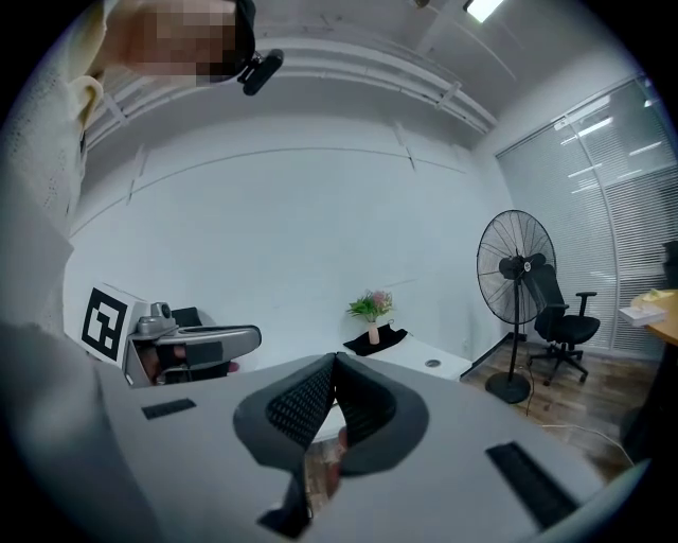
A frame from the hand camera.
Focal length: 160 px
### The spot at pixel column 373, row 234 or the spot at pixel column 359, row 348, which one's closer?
the spot at pixel column 359, row 348

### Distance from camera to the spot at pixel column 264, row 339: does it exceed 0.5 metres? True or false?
true

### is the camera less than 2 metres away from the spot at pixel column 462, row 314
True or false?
true

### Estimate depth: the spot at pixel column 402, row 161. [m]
approx. 1.16 metres

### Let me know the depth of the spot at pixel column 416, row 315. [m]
approx. 1.09 metres

